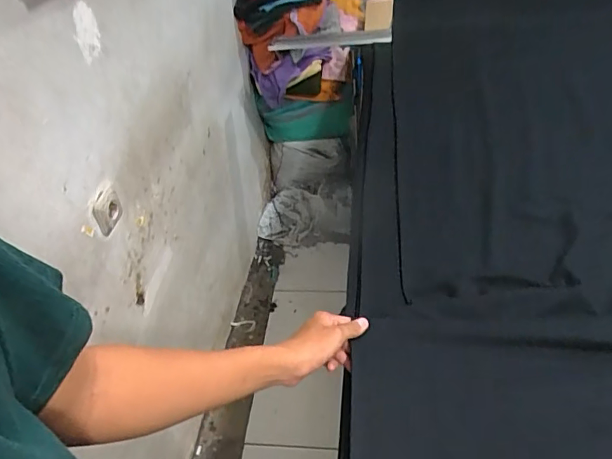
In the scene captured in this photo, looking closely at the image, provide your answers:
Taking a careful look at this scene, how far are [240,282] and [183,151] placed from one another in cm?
72.4

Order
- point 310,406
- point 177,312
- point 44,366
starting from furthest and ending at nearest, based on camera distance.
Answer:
point 310,406, point 177,312, point 44,366

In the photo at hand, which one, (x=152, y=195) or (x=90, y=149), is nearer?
(x=90, y=149)

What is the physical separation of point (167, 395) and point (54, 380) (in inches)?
5.82

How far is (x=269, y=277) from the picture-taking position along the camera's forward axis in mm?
2031

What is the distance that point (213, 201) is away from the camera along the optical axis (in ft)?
5.044

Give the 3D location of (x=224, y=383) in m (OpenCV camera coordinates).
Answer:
(-0.091, 0.172, 0.542)

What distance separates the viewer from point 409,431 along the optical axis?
0.637m

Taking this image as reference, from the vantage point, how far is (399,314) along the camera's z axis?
2.385ft

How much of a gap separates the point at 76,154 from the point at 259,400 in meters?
1.008

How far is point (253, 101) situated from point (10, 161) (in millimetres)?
1288

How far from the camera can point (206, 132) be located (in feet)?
4.594

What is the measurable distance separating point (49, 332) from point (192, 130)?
1.017 meters

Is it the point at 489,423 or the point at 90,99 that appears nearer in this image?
the point at 489,423

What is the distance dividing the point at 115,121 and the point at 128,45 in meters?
0.164

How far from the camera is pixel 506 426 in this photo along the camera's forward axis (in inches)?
24.64

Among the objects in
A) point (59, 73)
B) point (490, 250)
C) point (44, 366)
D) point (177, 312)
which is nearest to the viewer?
point (44, 366)

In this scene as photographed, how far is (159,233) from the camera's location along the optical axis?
1209mm

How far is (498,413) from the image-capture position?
639 mm

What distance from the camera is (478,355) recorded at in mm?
686

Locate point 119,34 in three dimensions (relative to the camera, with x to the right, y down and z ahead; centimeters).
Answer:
(-37.0, -38.6, 96.4)

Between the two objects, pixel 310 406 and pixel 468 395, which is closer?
pixel 468 395

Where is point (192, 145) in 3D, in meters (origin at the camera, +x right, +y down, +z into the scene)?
(-0.308, -0.229, 1.325)
